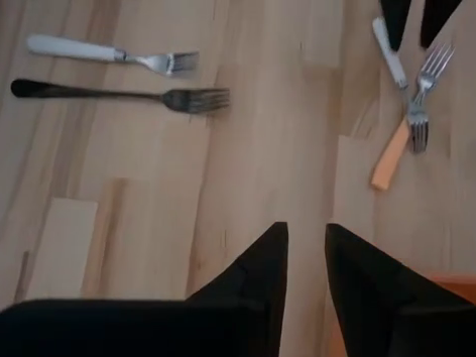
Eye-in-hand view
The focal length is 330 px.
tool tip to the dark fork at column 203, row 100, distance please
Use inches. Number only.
10.9

